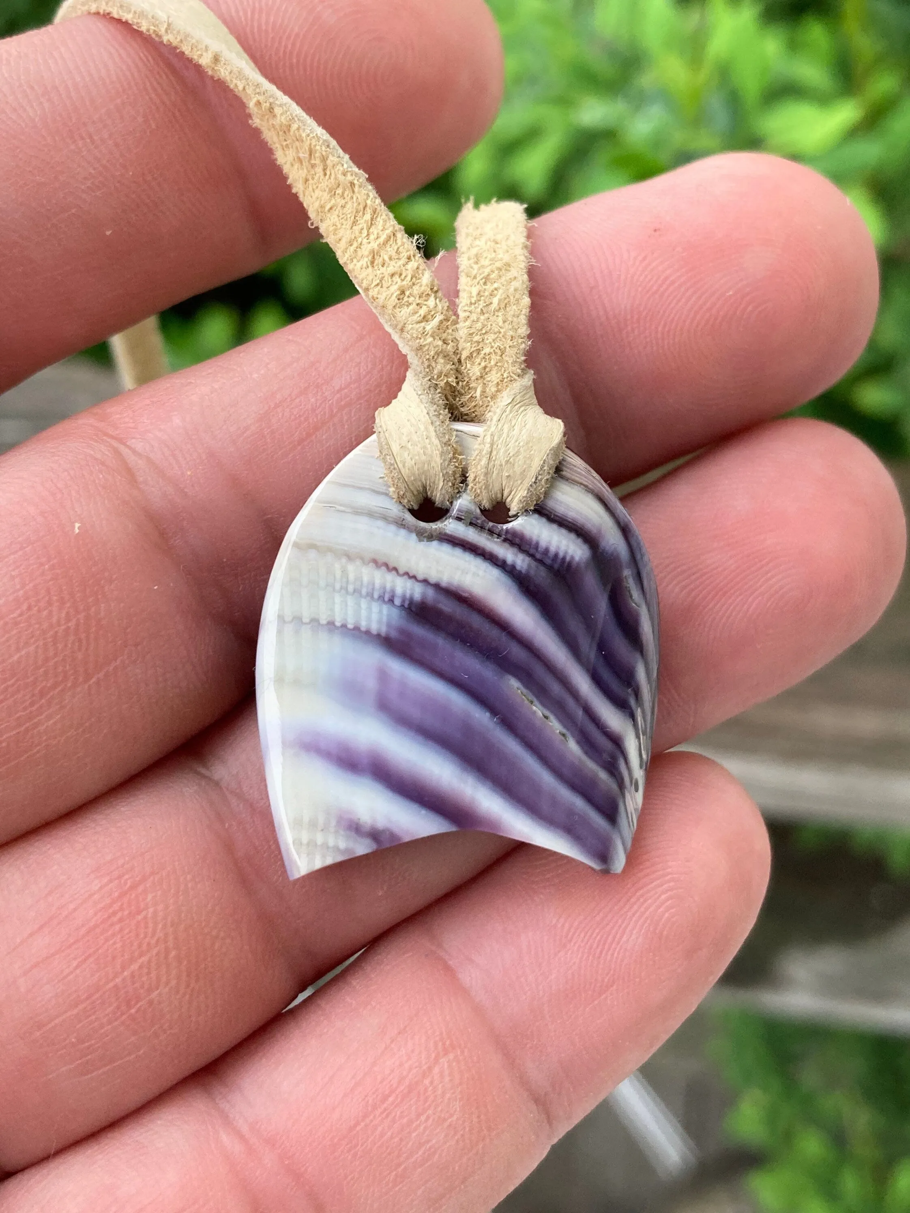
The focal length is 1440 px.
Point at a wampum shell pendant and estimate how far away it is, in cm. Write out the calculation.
Position in the image: (456, 672)
Endpoints: (256, 694), (657, 643)
Size in the image = √((657 - 256)² + (694 - 643)²) = 404 px
Real size ≈ 2.8 cm
Depth = focal length × real size / size in the image = 1440 × 2.8 / 404 = 10.0 cm
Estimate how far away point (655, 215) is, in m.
0.112
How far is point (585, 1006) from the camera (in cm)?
10.2
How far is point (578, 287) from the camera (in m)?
0.111
